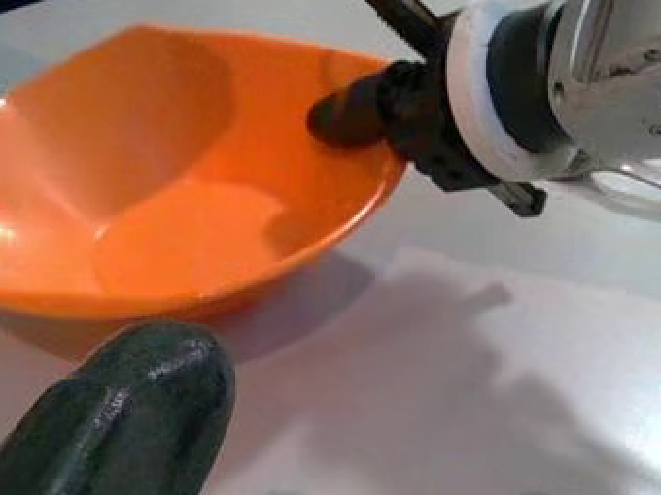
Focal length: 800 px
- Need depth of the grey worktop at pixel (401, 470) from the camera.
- ~9.1 inches
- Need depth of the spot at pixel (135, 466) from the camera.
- ~2.9 inches
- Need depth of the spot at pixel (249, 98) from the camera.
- ~14.3 inches
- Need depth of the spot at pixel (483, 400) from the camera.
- ~9.8 inches
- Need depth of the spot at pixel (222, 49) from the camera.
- ~14.3 inches
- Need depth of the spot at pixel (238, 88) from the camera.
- ~14.4 inches
